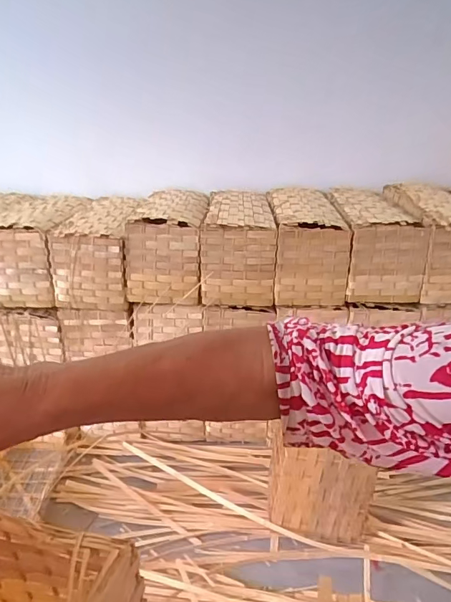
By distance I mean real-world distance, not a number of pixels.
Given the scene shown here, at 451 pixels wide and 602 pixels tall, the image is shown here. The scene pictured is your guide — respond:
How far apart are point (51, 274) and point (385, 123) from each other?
1.029 meters

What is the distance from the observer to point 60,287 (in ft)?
3.603

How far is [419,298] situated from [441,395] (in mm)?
875

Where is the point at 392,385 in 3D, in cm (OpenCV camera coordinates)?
(10.7, 5.4, 27.2)

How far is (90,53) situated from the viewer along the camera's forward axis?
95.9 cm

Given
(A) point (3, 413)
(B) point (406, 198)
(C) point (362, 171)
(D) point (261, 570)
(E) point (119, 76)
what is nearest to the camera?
(A) point (3, 413)

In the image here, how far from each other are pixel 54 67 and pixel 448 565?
1.498 metres

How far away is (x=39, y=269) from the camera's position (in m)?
1.092

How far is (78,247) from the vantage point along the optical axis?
1.056 m

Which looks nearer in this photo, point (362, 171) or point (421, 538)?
point (421, 538)

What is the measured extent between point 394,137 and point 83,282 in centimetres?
101.5

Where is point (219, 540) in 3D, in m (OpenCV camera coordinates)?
(-0.014, 0.544, 0.968)

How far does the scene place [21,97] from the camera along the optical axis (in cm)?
129.3

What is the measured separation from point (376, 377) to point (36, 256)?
3.297 ft

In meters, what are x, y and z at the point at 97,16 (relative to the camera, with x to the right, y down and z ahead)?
(-0.243, -0.542, 0.808)

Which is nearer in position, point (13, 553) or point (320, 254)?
point (13, 553)

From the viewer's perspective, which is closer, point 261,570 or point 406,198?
point 261,570

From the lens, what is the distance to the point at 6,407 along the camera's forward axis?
23.8 cm

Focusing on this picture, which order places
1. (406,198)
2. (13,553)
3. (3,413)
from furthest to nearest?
(406,198) → (13,553) → (3,413)

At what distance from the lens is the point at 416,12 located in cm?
80.6

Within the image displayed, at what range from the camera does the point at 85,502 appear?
3.437 feet

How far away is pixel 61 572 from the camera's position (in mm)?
433

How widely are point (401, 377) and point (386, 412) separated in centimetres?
2.7
